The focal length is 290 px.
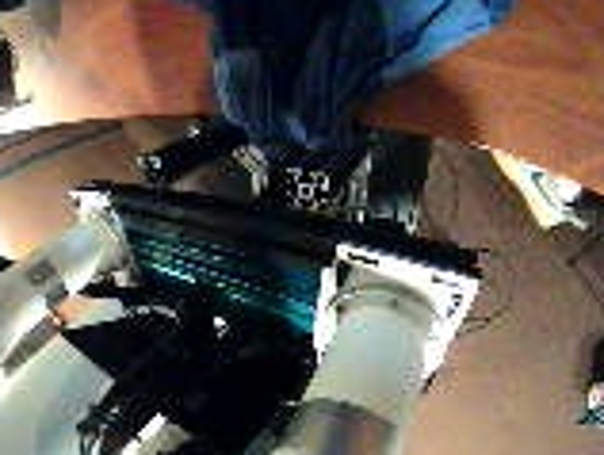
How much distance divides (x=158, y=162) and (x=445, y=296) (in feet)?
1.259

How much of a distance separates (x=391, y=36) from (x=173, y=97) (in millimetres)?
158

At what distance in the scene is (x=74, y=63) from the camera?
21.5cm

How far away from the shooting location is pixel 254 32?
13.7 cm

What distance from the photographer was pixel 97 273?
0.383 meters

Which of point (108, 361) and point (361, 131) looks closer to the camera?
point (361, 131)

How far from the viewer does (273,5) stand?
13.0cm

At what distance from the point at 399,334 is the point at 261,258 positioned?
0.164 metres

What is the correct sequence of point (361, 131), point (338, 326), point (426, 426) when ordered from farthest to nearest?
point (426, 426)
point (338, 326)
point (361, 131)

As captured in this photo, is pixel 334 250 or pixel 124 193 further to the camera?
pixel 124 193

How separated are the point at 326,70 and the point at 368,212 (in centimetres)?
53.7

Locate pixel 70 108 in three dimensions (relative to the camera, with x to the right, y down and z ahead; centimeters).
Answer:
(-25.0, -14.5, 24.8)

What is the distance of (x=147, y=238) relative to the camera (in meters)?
0.392

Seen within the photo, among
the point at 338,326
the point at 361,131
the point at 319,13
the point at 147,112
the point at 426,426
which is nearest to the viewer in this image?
the point at 319,13

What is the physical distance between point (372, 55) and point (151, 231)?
0.362m

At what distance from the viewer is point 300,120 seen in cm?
16.3

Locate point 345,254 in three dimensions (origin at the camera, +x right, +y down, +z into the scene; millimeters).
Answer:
(41, 24, 267)

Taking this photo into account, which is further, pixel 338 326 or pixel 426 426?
pixel 426 426

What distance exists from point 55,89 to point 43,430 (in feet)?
2.844

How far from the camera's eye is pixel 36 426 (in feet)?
1.482

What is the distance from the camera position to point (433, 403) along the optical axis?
4.221ft

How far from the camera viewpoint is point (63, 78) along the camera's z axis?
0.753ft

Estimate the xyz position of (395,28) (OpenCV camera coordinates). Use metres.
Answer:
(0.050, -0.097, 0.127)
